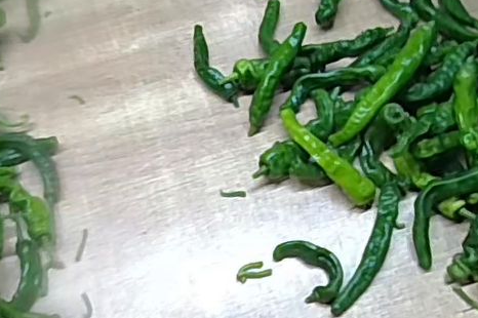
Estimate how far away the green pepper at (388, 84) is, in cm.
59.8
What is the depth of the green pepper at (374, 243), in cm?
55.5
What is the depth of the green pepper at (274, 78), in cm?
63.7
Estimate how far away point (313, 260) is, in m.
0.543
